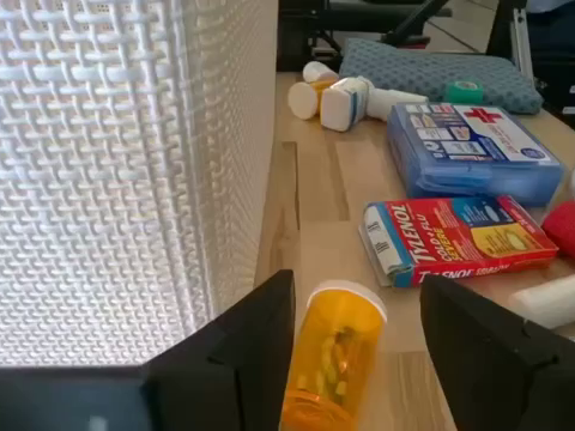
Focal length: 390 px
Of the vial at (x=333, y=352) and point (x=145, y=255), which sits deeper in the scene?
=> vial at (x=333, y=352)
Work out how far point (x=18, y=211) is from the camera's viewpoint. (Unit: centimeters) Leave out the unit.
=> 14.6
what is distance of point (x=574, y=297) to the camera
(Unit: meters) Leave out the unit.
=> 0.248
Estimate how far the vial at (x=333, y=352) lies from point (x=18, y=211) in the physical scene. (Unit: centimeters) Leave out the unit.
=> 15.9
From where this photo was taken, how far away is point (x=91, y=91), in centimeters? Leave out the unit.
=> 11.8
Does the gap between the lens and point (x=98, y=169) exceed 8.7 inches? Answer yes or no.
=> No.
